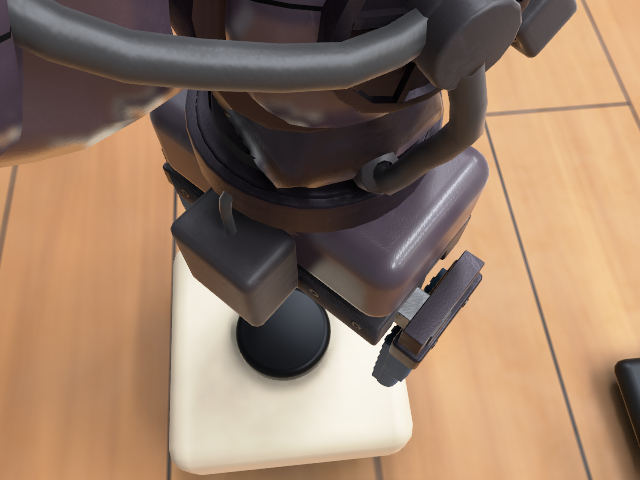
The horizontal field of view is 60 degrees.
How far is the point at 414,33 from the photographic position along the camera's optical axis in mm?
75

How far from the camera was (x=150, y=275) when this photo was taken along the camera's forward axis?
0.40m

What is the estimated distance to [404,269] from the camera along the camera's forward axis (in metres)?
0.14

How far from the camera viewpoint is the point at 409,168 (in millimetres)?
118

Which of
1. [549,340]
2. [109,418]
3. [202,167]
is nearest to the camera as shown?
[202,167]

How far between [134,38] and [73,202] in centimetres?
40.7

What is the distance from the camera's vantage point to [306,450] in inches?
11.11

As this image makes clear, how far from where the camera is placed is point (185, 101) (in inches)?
6.41

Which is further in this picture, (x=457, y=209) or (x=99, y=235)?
(x=99, y=235)

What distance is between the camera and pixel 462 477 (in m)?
0.34

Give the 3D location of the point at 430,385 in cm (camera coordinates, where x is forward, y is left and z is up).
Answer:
(36.7, -7.4, -9.7)

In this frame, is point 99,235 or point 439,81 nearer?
point 439,81

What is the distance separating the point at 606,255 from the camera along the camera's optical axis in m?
0.41

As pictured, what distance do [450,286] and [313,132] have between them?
0.09m

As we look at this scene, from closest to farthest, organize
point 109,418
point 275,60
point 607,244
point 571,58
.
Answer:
point 275,60
point 109,418
point 607,244
point 571,58

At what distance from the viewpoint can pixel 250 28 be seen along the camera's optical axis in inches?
2.92

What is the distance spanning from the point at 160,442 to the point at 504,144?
34.6cm

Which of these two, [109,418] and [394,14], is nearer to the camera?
[394,14]

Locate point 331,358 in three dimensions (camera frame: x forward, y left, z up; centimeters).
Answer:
(30.0, -0.6, -6.5)

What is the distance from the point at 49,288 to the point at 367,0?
389mm

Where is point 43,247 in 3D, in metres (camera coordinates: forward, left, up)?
(0.413, 0.208, -0.006)

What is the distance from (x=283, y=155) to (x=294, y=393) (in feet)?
0.64

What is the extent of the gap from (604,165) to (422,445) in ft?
0.89
